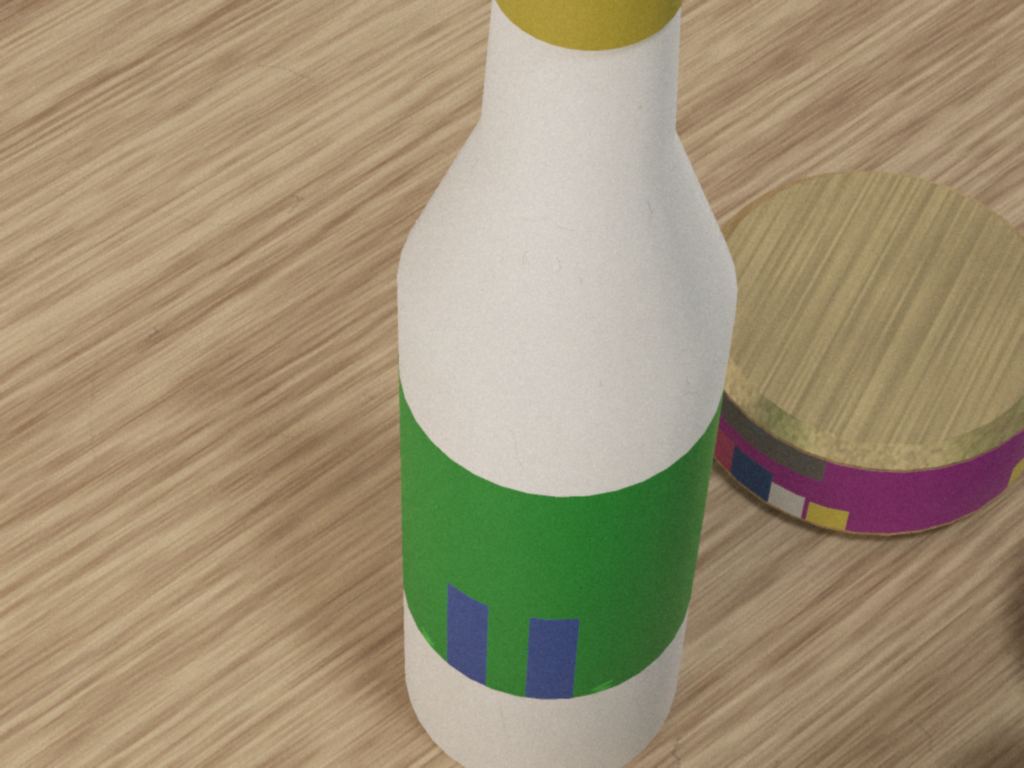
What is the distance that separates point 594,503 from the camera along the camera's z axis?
0.46 meters

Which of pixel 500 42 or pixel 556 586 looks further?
pixel 556 586

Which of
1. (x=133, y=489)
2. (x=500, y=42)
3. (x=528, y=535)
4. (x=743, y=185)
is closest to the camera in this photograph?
(x=500, y=42)

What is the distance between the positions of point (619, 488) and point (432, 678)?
9.5 centimetres

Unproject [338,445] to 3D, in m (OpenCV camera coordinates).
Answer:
(-0.040, 0.014, 0.598)

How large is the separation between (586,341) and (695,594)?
6.41 inches

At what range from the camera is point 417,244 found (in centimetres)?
44.5

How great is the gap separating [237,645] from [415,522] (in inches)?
3.58

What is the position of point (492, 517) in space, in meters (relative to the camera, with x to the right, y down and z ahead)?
(-0.004, 0.024, 0.466)

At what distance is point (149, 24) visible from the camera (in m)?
0.67

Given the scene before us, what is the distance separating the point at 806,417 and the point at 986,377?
0.139 feet

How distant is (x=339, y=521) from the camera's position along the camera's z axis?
0.59 metres

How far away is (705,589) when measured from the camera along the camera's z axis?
578mm

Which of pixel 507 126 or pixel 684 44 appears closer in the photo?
pixel 507 126

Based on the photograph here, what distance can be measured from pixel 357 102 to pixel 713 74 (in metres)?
0.09

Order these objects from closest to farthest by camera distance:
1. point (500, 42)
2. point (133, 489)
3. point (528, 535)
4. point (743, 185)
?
point (500, 42) < point (528, 535) < point (133, 489) < point (743, 185)

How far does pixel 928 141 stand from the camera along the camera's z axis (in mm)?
657

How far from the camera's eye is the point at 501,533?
469 mm

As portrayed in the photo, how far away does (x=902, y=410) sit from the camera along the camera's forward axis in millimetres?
565

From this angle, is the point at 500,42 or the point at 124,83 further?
the point at 124,83

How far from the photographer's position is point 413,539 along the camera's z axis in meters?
0.50

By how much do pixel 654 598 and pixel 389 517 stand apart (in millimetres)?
106

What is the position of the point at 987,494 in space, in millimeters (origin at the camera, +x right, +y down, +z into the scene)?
(108, 25, 583)
